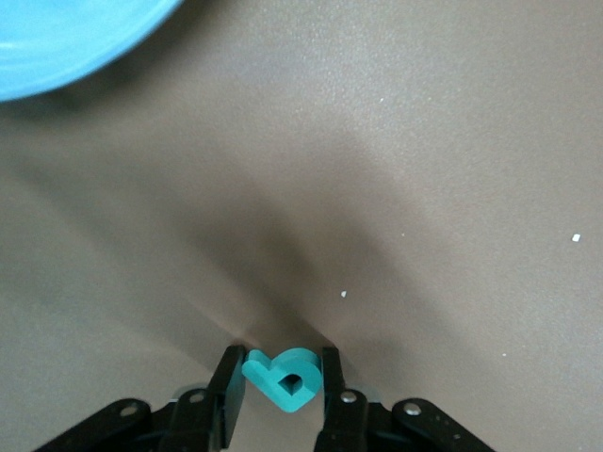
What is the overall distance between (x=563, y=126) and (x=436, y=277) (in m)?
0.071

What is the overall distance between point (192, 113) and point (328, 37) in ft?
0.177

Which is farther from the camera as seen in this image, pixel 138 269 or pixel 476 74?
pixel 138 269

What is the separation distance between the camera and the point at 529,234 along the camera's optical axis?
14.0cm

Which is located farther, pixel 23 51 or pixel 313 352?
pixel 313 352

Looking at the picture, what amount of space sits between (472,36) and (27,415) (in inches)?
9.44

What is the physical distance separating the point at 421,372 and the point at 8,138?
18.6cm

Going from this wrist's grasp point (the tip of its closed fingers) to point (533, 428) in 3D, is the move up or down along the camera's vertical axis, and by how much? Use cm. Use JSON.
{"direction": "down", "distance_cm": 2.7}

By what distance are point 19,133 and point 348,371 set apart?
0.516ft

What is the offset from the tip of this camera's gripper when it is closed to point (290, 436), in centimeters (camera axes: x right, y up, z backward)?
(0.4, -3.2, -0.1)

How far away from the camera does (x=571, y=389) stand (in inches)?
6.18

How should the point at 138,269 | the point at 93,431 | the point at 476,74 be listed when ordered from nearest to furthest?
1. the point at 93,431
2. the point at 476,74
3. the point at 138,269

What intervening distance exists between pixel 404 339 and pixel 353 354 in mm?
22

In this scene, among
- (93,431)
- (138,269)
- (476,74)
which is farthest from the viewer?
(138,269)

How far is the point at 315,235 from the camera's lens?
0.463ft

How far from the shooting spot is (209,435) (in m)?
0.092

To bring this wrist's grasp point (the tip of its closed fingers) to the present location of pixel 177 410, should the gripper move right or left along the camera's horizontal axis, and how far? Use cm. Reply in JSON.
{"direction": "left", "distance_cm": 2.8}

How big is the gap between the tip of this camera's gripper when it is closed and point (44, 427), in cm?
11.3

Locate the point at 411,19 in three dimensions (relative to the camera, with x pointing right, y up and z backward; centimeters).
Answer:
(3.6, 7.1, -12.1)

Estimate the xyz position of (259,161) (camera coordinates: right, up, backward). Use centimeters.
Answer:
(-1.6, 2.5, -13.4)

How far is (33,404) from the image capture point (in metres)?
0.163

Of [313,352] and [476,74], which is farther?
[313,352]

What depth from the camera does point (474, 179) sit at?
0.135m

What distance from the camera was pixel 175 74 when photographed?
126 millimetres

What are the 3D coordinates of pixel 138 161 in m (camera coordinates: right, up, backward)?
(-0.061, 0.025, -0.134)

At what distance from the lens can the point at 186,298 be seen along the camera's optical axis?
149 mm

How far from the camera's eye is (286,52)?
12.4cm
